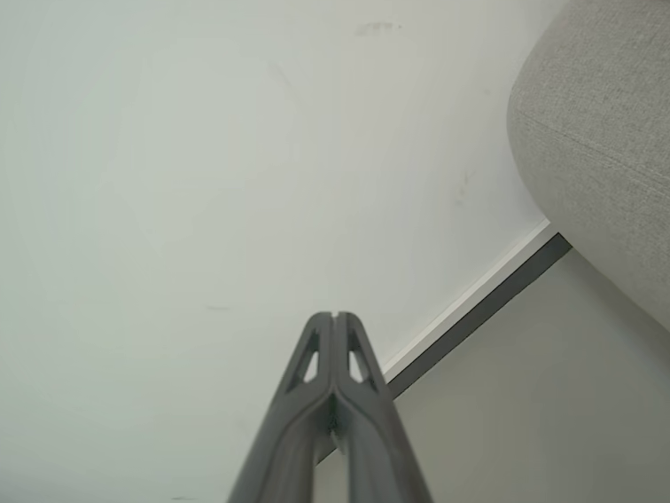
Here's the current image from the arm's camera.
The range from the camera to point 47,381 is 68 cm.
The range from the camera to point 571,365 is 56 cm.
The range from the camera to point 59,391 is 70 cm.
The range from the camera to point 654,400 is 45 cm.
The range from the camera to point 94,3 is 47 cm.
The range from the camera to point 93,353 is 67 cm.
